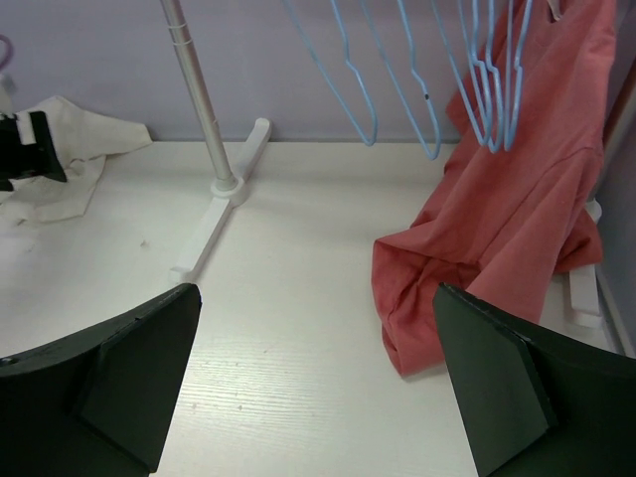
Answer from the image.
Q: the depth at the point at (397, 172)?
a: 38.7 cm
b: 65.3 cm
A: b
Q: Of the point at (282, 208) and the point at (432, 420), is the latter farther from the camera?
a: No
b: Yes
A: a
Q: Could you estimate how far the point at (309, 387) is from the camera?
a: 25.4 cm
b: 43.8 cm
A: b
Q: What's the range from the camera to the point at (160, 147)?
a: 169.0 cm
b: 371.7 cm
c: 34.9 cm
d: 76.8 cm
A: d
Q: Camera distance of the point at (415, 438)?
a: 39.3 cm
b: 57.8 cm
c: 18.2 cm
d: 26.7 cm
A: a
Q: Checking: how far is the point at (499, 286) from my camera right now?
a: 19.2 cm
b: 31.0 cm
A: b
